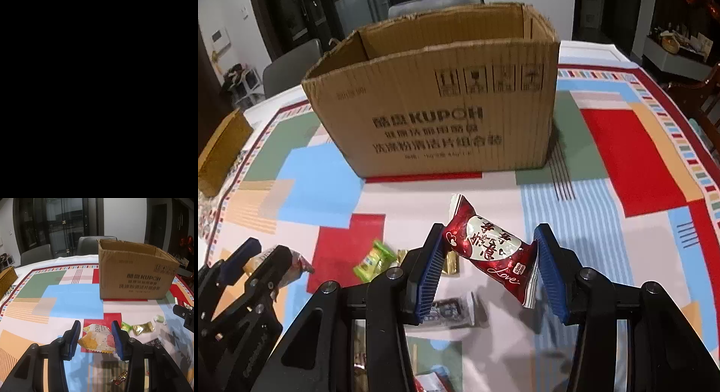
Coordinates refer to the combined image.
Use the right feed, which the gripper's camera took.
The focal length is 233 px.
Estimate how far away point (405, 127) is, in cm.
20.1
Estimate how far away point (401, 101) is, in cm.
17.8
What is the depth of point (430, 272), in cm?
7.9
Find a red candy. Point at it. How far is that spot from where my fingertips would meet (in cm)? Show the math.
Where the fingertips would meet: at (492, 230), depth ≈ 12.9 cm
Red candy: at (493, 252), depth ≈ 9.5 cm
Forward = object depth − fingertip depth = 9.5 − 12.9 = -3.4 cm
Right of the fingertips ≈ 0.0 cm
Down from the fingertips ≈ 0.0 cm
Total distance = √(forward² + right² + down²) = √((-3.4)² + 0.0² + 0.0²) = 3.4 cm
